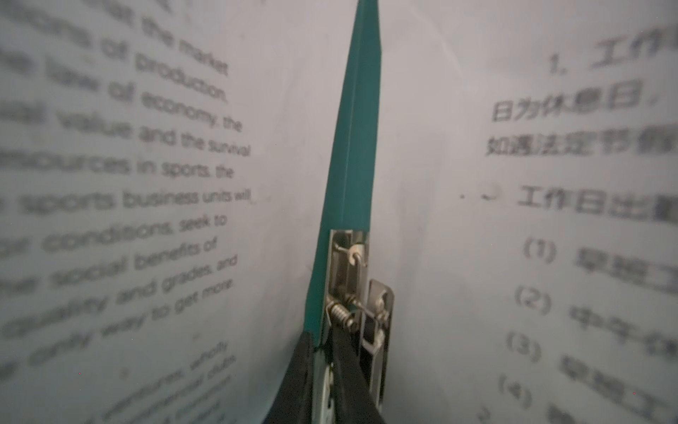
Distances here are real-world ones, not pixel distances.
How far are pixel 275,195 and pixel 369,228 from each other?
38 mm or so.

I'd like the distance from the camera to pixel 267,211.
88 mm, roughly.

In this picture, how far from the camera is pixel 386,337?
Around 90 mm.

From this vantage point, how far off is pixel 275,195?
The camera is 89 mm from pixel 275,195.

